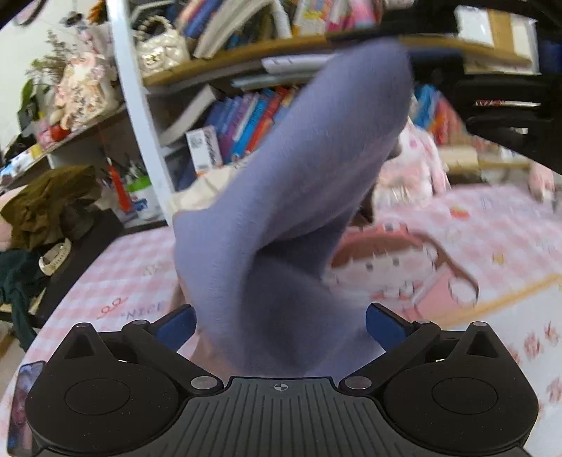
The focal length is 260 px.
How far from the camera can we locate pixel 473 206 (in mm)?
388

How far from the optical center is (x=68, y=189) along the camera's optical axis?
18.04 inches

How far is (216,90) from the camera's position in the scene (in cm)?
47.1

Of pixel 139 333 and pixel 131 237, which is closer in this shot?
pixel 139 333

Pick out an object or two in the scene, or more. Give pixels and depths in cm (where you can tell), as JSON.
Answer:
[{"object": "watch", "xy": [53, 260]}, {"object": "lavender knit garment", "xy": [299, 197]}, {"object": "pink checked bed cover", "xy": [116, 274], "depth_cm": 41.5}]

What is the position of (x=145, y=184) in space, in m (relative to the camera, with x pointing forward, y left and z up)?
(0.575, 0.337, 0.142)

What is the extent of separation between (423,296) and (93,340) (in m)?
0.289

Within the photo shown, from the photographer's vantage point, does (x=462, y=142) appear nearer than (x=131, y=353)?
No

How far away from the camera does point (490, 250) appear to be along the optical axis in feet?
0.931

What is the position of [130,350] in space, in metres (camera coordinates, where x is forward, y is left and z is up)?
(0.078, 0.055, -0.039)

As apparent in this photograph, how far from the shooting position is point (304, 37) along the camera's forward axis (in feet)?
1.179

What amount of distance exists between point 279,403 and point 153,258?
45.1 cm

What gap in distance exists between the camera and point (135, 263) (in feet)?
1.436

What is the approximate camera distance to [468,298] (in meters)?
0.232

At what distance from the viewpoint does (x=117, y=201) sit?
0.639 metres

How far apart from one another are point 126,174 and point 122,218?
14.0 cm

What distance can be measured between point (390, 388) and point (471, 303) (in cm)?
24.8

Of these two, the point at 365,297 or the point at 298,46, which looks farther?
the point at 298,46
